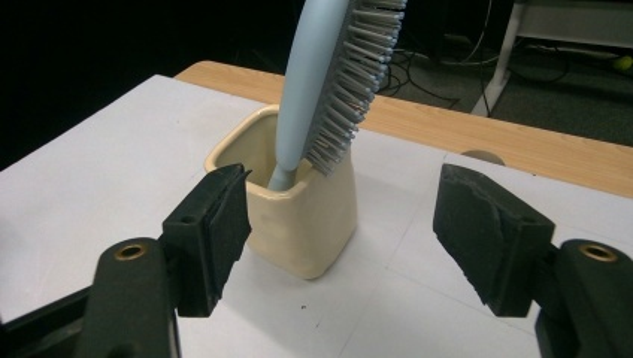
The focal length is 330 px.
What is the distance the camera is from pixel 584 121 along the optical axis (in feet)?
4.19

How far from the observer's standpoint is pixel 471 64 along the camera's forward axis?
165.8cm

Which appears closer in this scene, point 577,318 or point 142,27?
point 577,318

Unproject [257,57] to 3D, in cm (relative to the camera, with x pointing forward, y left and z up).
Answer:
(152.9, 27.2, 58.1)

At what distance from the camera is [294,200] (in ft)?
0.62

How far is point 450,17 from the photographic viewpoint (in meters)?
1.52

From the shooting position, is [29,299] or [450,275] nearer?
[450,275]

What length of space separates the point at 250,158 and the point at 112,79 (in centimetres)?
114.3

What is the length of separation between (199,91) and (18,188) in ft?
0.87

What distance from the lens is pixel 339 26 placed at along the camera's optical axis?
0.475 ft

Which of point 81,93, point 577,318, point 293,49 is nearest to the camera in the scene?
point 577,318

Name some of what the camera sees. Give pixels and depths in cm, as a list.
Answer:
- cup [299,214]: 19.6 cm

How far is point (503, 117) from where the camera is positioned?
1361mm

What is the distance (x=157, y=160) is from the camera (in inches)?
15.90

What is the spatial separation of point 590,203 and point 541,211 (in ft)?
0.14

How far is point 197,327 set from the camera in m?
0.25

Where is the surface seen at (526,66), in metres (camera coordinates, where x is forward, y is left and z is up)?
(1.596, -1.048, 0.565)

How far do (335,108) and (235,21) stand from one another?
154.3 centimetres
